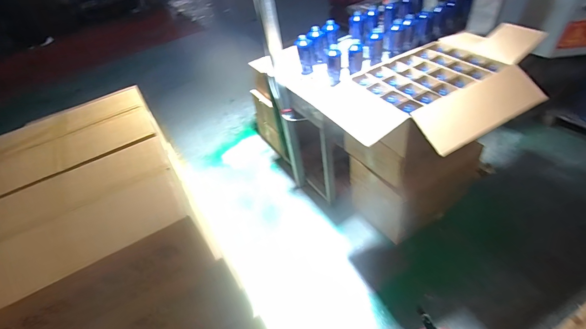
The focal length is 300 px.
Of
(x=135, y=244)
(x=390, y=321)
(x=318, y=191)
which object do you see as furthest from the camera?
(x=318, y=191)

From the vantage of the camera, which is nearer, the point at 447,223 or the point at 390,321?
the point at 390,321

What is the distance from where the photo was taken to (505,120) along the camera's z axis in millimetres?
1028

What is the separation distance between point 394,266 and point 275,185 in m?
0.809

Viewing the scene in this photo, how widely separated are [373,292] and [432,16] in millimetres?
1437

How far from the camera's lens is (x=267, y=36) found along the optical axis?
126.6 cm

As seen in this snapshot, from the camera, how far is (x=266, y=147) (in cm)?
214.0

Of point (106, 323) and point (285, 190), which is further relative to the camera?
point (285, 190)

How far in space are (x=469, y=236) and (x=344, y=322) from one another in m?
0.770

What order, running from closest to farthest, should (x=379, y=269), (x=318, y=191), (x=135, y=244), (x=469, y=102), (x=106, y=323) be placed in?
(x=135, y=244) < (x=106, y=323) < (x=469, y=102) < (x=379, y=269) < (x=318, y=191)

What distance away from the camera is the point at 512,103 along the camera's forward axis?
1.043 metres

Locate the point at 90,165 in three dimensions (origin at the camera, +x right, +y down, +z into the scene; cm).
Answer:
(-56.1, 0.3, 82.9)

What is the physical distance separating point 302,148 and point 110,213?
118.6 cm

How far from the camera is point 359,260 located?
1510 millimetres

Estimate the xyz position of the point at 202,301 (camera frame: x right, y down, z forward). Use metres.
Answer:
(-0.257, 0.388, 0.845)

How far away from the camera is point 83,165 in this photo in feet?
2.762

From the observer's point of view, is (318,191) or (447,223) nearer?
(447,223)

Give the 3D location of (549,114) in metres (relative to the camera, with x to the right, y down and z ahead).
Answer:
(1.652, -0.324, 1.920)

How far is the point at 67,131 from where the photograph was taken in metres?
0.952

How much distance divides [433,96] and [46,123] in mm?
1389

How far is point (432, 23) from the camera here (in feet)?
5.159

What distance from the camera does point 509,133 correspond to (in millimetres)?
2026

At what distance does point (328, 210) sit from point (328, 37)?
93.9cm
